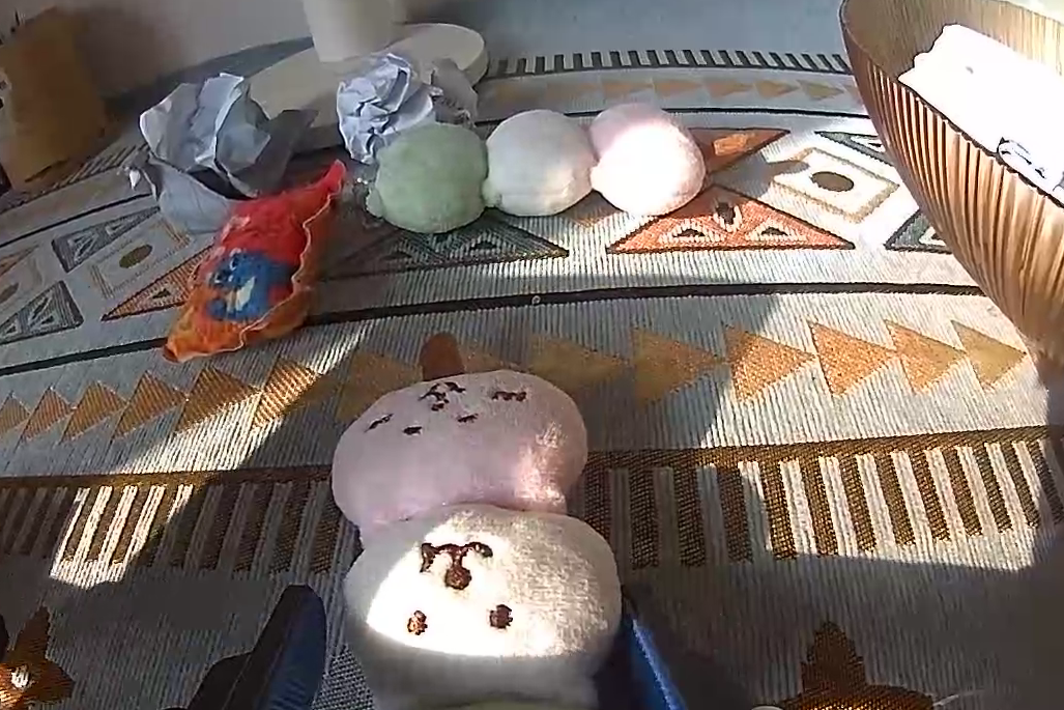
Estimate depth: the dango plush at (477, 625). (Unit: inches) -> 4 inches
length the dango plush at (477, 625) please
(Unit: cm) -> 5 centimeters
